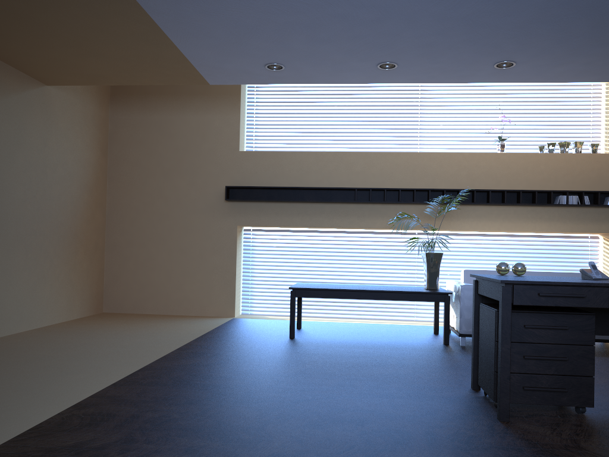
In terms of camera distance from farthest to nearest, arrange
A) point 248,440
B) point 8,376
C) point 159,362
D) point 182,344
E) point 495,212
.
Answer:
1. point 495,212
2. point 182,344
3. point 159,362
4. point 8,376
5. point 248,440

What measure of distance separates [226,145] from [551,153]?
4782mm

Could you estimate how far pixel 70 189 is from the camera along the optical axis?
284 inches

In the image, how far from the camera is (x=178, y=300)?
26.6 feet

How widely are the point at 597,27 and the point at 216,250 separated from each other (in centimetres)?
559

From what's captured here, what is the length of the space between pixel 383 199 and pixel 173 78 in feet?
11.2

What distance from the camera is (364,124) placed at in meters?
8.23

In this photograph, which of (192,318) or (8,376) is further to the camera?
(192,318)

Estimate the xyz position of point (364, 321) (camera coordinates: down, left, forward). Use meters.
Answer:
(1.19, -0.90, 7.91)

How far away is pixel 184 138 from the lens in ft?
26.7

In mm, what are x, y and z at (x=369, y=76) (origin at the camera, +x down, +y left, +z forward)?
(-1873, -735, 5954)

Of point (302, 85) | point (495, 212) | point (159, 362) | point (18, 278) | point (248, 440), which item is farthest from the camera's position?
point (302, 85)

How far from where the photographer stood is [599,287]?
3.28 metres

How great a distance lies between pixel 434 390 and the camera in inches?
159

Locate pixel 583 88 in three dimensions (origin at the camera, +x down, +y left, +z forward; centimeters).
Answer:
(-230, -418, 791)

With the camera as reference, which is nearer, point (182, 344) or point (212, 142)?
point (182, 344)

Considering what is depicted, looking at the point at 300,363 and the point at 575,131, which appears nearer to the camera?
the point at 300,363

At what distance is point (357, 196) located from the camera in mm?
7837

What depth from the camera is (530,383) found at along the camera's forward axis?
3.50 metres

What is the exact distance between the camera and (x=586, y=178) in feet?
24.8

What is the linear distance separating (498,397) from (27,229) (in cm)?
551

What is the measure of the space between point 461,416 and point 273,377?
1.56m

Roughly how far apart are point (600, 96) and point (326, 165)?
422 cm
